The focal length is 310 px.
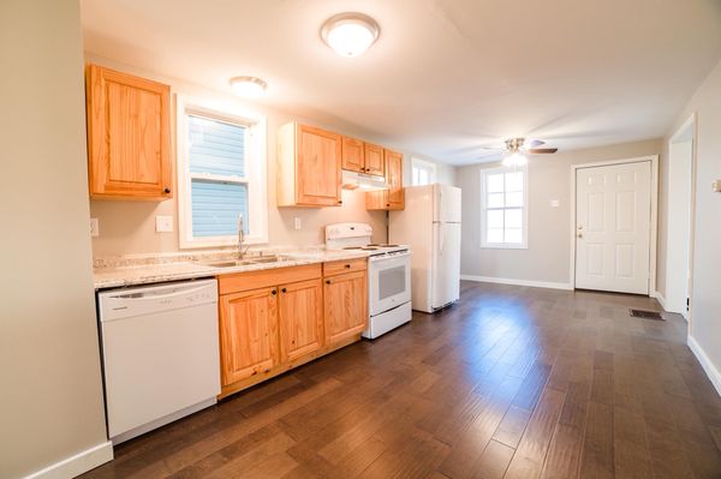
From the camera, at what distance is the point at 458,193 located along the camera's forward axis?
4.68 meters

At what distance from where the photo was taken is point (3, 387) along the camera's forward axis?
4.46ft

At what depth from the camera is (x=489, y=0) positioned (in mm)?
1709

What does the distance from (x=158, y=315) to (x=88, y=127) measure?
121cm

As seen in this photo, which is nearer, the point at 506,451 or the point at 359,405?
the point at 506,451

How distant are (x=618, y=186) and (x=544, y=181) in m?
1.04

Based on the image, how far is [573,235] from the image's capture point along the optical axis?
5.40 metres

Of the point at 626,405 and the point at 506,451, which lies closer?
the point at 506,451

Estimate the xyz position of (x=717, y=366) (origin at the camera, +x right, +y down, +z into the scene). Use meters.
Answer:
(2.62, 0.93, 2.27)

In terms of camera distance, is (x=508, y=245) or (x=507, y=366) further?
(x=508, y=245)

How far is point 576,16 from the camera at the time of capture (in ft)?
6.08

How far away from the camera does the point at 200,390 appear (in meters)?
2.00

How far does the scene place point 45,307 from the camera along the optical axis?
1464mm

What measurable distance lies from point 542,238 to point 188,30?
5.96 meters

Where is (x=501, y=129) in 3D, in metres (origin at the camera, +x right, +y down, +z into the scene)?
(1.84, -1.44, 4.04)

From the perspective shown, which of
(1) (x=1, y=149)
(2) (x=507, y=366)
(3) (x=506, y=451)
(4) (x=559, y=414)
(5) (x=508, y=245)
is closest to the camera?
(1) (x=1, y=149)

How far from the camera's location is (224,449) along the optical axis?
5.59ft

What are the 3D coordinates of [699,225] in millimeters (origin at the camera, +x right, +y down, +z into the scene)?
(2915, -124, 2656)

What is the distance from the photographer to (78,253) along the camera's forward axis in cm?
156

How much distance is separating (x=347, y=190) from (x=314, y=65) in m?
1.86

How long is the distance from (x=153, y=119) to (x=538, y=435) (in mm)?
3132

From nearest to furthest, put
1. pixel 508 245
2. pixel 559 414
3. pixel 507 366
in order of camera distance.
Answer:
1. pixel 559 414
2. pixel 507 366
3. pixel 508 245

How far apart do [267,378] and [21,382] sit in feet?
4.61
